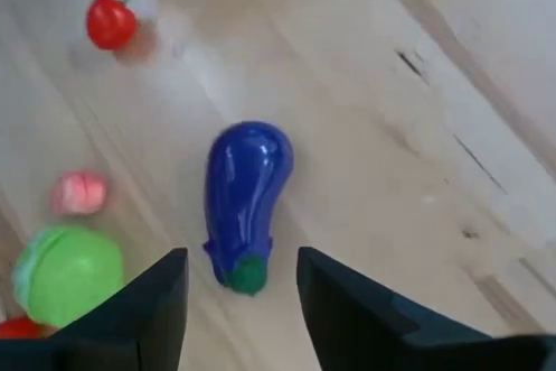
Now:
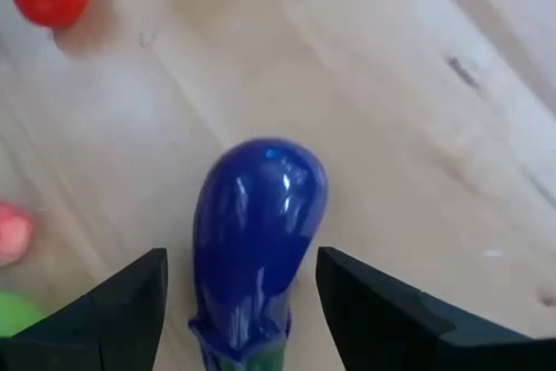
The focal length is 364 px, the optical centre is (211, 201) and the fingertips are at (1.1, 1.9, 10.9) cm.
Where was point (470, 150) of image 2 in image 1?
[412, 122]
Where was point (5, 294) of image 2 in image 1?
[92, 229]
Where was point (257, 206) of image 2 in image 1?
[242, 167]
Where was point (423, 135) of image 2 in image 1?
[377, 112]
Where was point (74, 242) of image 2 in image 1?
[133, 197]
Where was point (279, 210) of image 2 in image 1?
[257, 169]
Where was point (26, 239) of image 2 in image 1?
[103, 196]
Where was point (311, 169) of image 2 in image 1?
[279, 142]
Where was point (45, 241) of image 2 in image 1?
[115, 197]
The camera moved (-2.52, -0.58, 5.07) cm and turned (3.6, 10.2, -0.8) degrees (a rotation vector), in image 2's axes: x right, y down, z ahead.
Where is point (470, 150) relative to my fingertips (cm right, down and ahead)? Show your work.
Match in image 1: (412, 122)
Lens distortion: small
Without the rotation = (412, 122) rotated by (-3.6, -10.2, 0.8) degrees = (333, 153)
Disparity in x = 333 - 470 = -137 px
Pixels from centre = 333 - 211 = 122 px
Depth = (focal length * move right - pixels from centre * move ahead) / disparity = (364 * (-2.52) - 122 * 5.07) / (-137) = (-917.28 - 618.54) / (-137) = -1535.82 / (-137) = 11.2 cm
Right of the camera = (x - centre x) * depth / focal length = (470 - 211) * 11.2 / 364 = 8.0 cm
Down from the camera = (y - centre y) * depth / focal length = (150 - 201) * 11.2 / 364 = -1.6 cm
From the fingertips = (right, down, depth) - fingertips = (8.0, -1.6, 11.2) - (1.1, 1.9, 10.9) = (6.9, -3.5, 0.3) cm
If I closed now, would that point be between the fingertips? no
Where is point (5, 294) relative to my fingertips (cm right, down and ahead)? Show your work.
Match in image 1: (92, 229)
Lens distortion: small
Without the rotation = (92, 229) rotated by (-3.6, -10.2, 0.8) degrees = (13, 253)
Disparity in y = 253 - 294 = -41 px
Pixels from centre = 253 - 201 = 52 px
Depth = (focal length * move down - pixels from centre * move ahead) / disparity = (364 * (-0.58) - 52 * 5.07) / (-41) = (-211.12 - 263.64) / (-41) = -474.76 / (-41) = 11.6 cm
Right of the camera = (x - centre x) * depth / focal length = (5 - 211) * 11.6 / 364 = -6.6 cm
Down from the camera = (y - centre y) * depth / focal length = (294 - 201) * 11.6 / 364 = 3.0 cm
From the fingertips = (right, down, depth) - fingertips = (-6.6, 3.0, 11.6) - (1.1, 1.9, 10.9) = (-7.7, 1.1, 0.7) cm
If I closed now, would that point be between the fingertips? no
